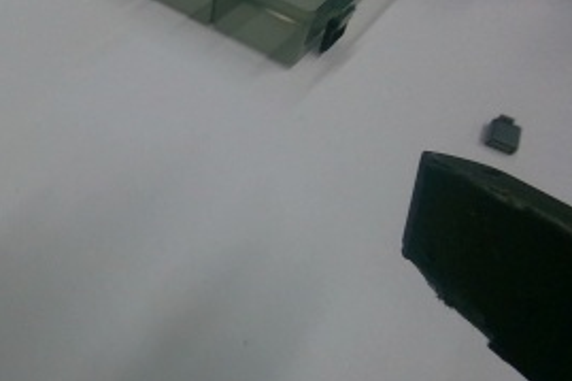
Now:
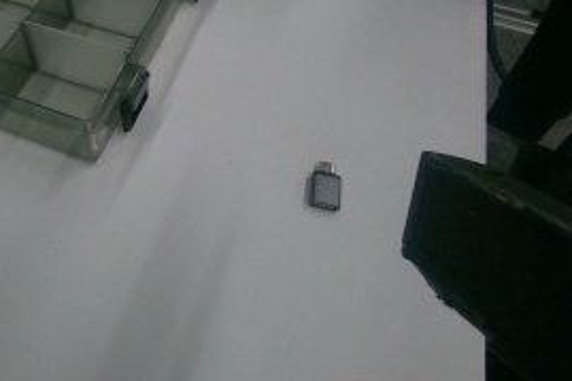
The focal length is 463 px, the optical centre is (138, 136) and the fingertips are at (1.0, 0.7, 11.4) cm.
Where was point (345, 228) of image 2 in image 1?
[519, 168]
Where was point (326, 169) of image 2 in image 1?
[508, 120]
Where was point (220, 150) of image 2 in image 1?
[402, 86]
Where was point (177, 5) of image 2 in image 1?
out of view
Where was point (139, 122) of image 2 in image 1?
[332, 50]
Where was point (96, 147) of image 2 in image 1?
[299, 54]
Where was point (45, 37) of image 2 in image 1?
out of view
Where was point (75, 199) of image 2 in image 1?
[266, 91]
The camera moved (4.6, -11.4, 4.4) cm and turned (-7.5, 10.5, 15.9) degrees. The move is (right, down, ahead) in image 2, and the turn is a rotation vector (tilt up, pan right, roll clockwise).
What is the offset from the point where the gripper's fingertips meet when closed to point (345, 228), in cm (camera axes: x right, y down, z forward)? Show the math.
Same point in image 1: (519, 168)
Lens distortion: small
Without the rotation = (519, 168) rotated by (7.5, -10.5, -15.9) degrees = (386, 24)
Shift in y = 24 − 228 = -204 px
Pixels from centre = 24 − 136 = -112 px
Depth = (focal length × move down − pixels from centre × move ahead) / shift = (463 × (-11.4) − (-112) × 4.4) / (-204) = (-5278.2 − (-492.8)) / (-204) = -4785.4 / (-204) = 23.5 cm
Right of the camera = (x − centre x) × depth / focal length = (345 − 138) × 23.5 / 463 = 10.5 cm
Down from the camera = (y − centre y) × depth / focal length = (228 − 136) × 23.5 / 463 = 4.7 cm
From the fingertips = (right, down, depth) − fingertips = (10.5, 4.7, 23.5) − (1.0, 0.7, 11.4) = (9.5, 4.0, 12.1) cm
Between the fingers? no
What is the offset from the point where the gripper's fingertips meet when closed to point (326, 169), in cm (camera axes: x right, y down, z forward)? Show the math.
Same point in image 1: (508, 120)
Lens distortion: small
Without the rotation = (508, 120) rotated by (7.5, -10.5, -15.9) degrees = (369, -17)
Shift in y = -17 − 169 = -186 px
Pixels from centre = -17 − 136 = -153 px
Depth = (focal length × move down − pixels from centre × move ahead) / shift = (463 × (-11.4) − (-153) × 4.4) / (-186) = (-5278.2 − (-673.2)) / (-186) = -4605 / (-186) = 24.8 cm
Right of the camera = (x − centre x) × depth / focal length = (326 − 138) × 24.8 / 463 = 10.1 cm
Down from the camera = (y − centre y) × depth / focal length = (169 − 136) × 24.8 / 463 = 1.8 cm
From the fingertips = (right, down, depth) − fingertips = (10.1, 1.8, 24.8) − (1.0, 0.7, 11.4) = (9.1, 1.1, 13.4) cm
Between the fingers? no
